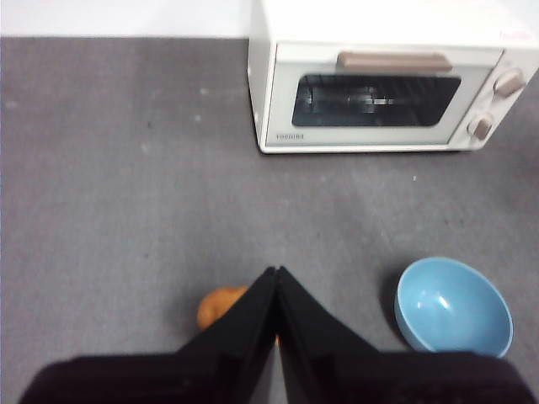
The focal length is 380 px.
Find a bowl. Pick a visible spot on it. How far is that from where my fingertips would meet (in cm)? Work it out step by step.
Where the fingertips would meet: at (278, 294), depth ≈ 12.3 cm
Bowl: at (454, 305), depth ≈ 45.0 cm
Ahead = object depth − fingertip depth = 45.0 − 12.3 = 32.7 cm
Right of the fingertips ≈ 20.8 cm
Down from the fingertips ≈ 9.1 cm
Total distance = √(ahead² + right² + down²) = √(32.7² + 20.8² + 9.1²) = 39.8 cm
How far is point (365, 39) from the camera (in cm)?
43.9
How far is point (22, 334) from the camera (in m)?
0.387
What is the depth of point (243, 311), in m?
0.097
